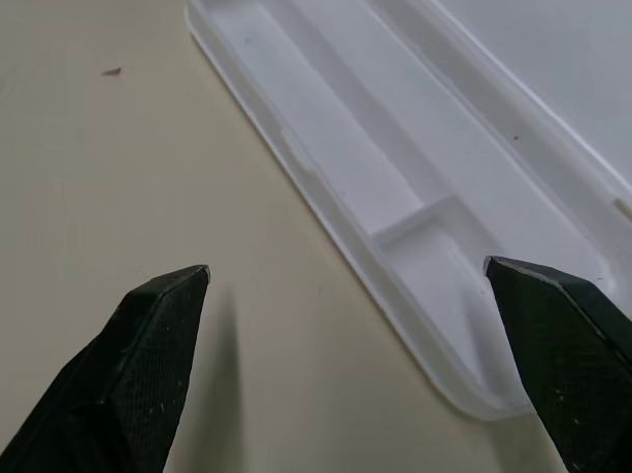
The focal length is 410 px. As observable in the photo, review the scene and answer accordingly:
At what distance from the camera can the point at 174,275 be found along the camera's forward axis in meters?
0.090

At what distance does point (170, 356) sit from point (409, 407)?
7.1 centimetres

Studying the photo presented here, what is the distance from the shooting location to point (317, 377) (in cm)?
11.5

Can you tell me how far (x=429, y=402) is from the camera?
0.379 ft

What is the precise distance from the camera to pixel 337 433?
11.1 centimetres

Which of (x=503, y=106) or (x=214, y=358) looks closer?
(x=214, y=358)

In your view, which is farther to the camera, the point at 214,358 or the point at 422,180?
the point at 422,180

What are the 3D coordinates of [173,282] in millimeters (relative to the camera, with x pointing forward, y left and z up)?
(83, 29, -10)

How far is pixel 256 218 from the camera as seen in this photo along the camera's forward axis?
0.132 meters

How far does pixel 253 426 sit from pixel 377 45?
14.6cm

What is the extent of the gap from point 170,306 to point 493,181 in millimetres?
118

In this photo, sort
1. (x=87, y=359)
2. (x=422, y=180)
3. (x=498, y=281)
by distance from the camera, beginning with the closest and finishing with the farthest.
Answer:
(x=87, y=359)
(x=498, y=281)
(x=422, y=180)

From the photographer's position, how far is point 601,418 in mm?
63

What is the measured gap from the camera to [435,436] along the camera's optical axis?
0.367ft

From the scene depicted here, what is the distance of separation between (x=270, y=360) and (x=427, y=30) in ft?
0.471

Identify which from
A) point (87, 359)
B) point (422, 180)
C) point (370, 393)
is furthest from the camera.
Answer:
point (422, 180)

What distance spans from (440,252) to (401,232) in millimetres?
14

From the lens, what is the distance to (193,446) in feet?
0.343

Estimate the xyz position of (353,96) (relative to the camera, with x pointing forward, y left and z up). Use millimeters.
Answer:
(154, -14, 53)

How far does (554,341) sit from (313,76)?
12.2 centimetres

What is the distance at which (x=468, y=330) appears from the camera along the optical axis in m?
0.123

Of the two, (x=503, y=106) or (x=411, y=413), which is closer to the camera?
(x=411, y=413)

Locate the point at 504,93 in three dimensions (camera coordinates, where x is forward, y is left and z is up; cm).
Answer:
(15.7, -7.3, 5.6)
